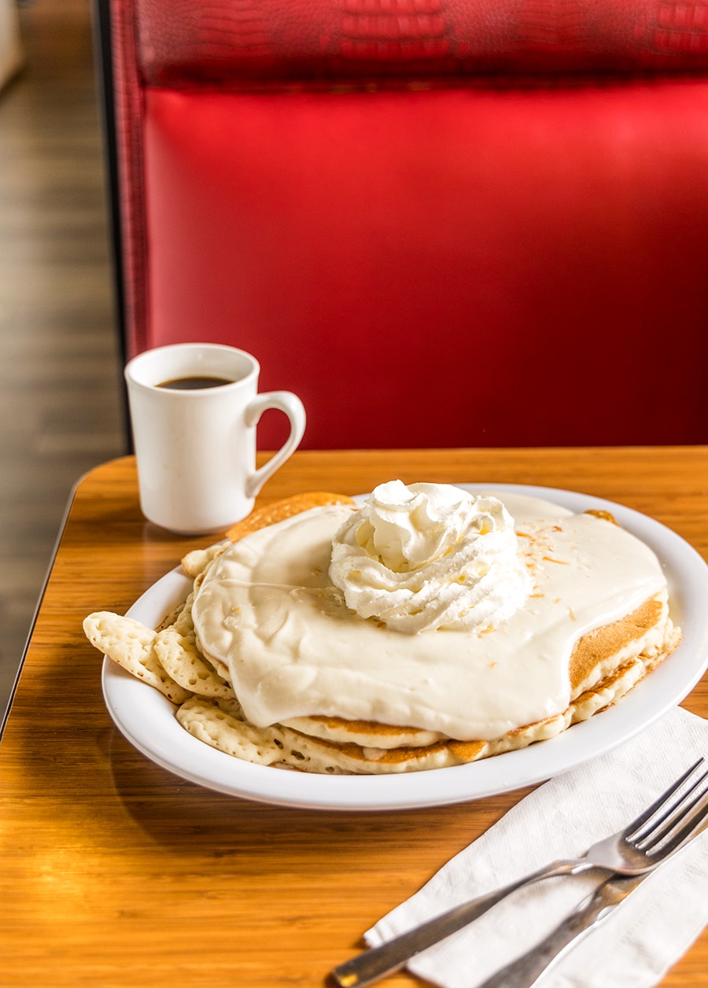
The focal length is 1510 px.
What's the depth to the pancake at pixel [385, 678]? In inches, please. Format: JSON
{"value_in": 25.4}

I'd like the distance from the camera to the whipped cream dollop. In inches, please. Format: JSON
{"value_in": 28.0}

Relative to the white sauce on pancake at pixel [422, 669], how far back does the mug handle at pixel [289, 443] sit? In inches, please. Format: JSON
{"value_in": 9.2}

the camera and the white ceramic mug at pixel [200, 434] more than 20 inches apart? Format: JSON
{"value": true}

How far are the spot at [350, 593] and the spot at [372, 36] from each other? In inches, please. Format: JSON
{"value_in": 23.6}

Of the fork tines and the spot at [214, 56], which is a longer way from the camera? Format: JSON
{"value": "spot at [214, 56]"}

